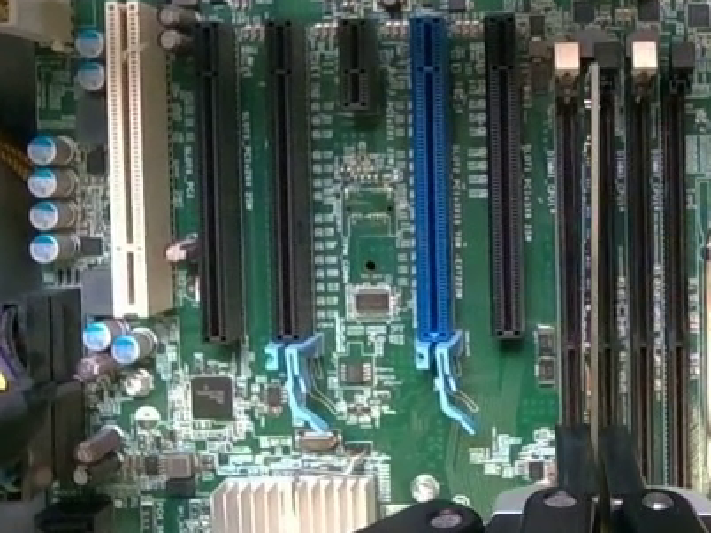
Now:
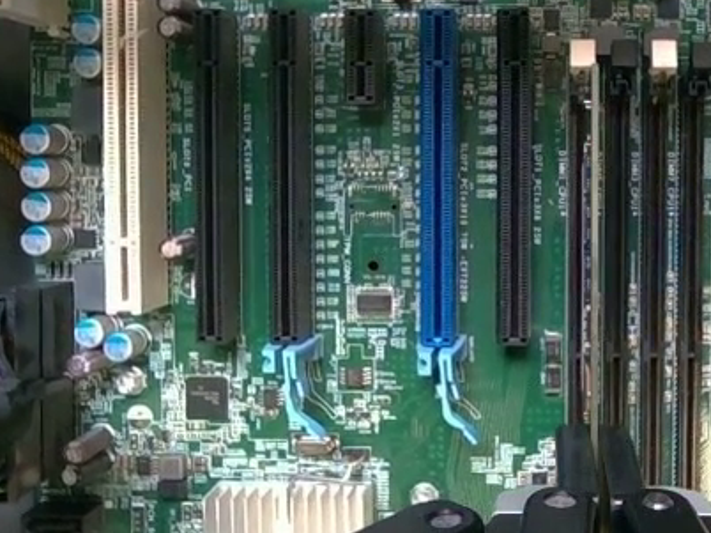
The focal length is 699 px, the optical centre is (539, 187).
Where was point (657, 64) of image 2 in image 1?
[638, 65]
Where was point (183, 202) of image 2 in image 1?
[185, 208]
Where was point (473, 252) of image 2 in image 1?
[466, 250]
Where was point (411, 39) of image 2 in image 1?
[402, 47]
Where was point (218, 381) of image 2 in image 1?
[223, 381]
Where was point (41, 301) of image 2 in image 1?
[50, 307]
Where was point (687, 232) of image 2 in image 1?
[672, 226]
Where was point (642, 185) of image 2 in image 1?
[628, 181]
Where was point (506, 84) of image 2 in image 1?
[495, 87]
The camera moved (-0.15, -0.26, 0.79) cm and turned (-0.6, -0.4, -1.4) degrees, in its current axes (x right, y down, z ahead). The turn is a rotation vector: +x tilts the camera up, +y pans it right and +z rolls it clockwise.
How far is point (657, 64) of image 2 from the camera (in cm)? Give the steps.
Same point in image 1: (638, 65)
Lens distortion: small
Corrected for the turn = (638, 65) rotated by (0.6, 0.4, 1.4) degrees = (646, 60)
Shift in x = 646 − 657 = -11 px
Pixels from centre = 646 − 539 = 107 px
Depth = (focal length × move right − pixels from centre × move ahead) ÷ shift = (699 × (-0.15) − 107 × 0.79) ÷ (-11) = (-104.85 − 84.53) ÷ (-11) = -189.38 ÷ (-11) = 17.2 cm
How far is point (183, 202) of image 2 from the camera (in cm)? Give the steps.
Same point in image 1: (185, 208)
Lens distortion: small
Corrected for the turn = (185, 208) rotated by (0.6, 0.4, 1.4) degrees = (191, 192)
Shift in y = 192 − 202 = -10 px
Pixels from centre = 192 − 187 = 5 px
Depth = (focal length × move down − pixels from centre × move ahead) ÷ shift = (699 × (-0.26) − 5 × 0.79) ÷ (-10) = (-181.74 − 3.95) ÷ (-10) = -185.69 ÷ (-10) = 18.6 cm
